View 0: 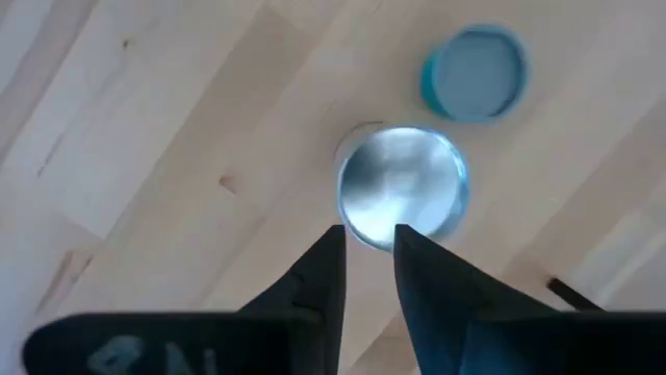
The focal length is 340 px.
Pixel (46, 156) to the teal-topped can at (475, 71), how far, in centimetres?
32.7
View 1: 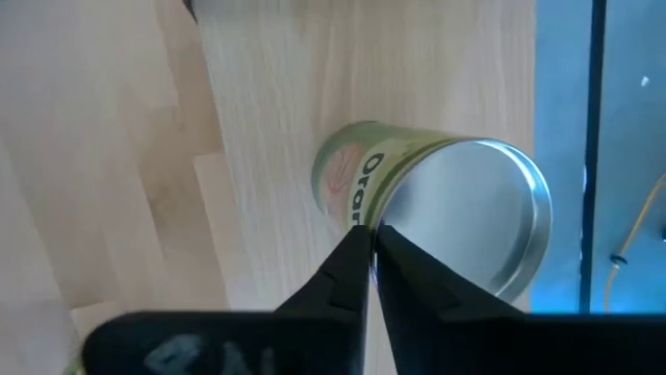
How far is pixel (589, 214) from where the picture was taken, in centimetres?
159.6
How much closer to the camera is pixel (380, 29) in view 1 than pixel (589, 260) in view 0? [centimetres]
10.2
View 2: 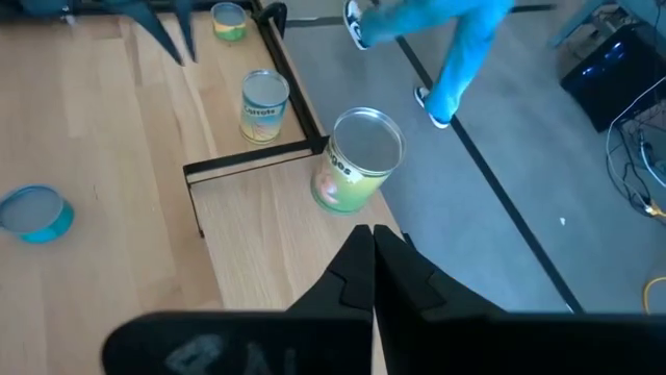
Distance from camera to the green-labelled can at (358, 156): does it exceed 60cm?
No.
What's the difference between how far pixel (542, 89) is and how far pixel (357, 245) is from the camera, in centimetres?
223.7
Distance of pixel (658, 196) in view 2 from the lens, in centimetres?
209.5
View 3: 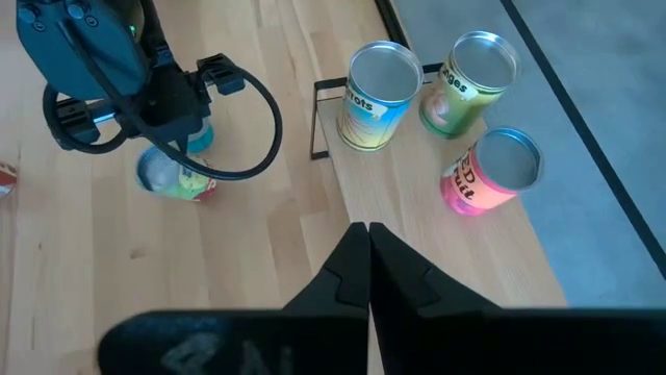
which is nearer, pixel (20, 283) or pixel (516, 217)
pixel (516, 217)
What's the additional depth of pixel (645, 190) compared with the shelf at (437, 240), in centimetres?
120.8
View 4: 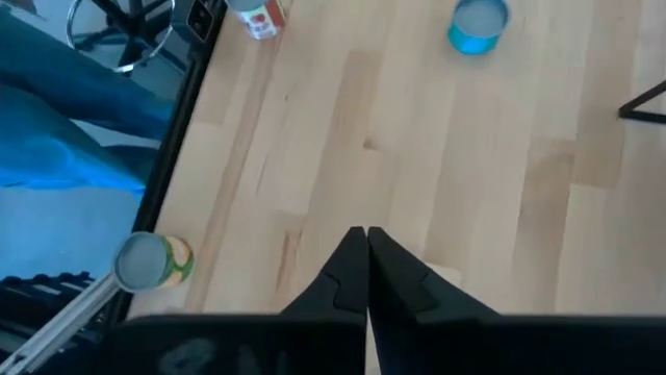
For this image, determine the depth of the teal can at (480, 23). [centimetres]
39.7
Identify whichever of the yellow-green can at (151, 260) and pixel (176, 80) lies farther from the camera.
pixel (176, 80)
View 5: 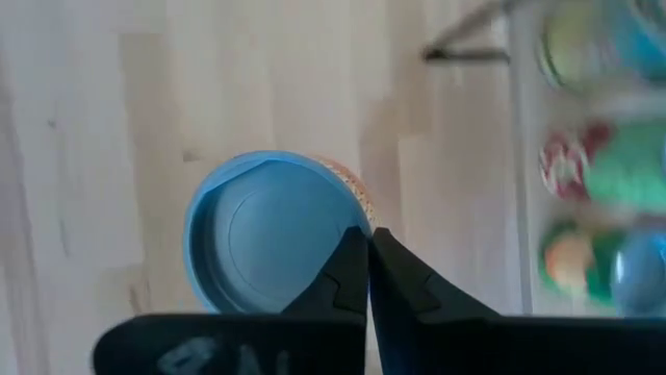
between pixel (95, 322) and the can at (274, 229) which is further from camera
pixel (95, 322)
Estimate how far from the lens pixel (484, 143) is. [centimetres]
42.4
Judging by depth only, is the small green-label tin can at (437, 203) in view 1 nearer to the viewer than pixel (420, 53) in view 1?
Yes.
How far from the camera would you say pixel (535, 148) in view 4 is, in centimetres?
38.6
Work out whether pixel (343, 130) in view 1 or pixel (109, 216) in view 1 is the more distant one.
pixel (109, 216) in view 1
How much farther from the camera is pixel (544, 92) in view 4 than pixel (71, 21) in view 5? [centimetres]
8.1
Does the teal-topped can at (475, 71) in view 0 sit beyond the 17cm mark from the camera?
Yes.
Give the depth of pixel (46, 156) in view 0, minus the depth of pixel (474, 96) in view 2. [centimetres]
-182.8
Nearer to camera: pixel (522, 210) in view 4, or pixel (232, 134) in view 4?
pixel (522, 210) in view 4
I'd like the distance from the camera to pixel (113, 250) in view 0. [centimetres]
27.5
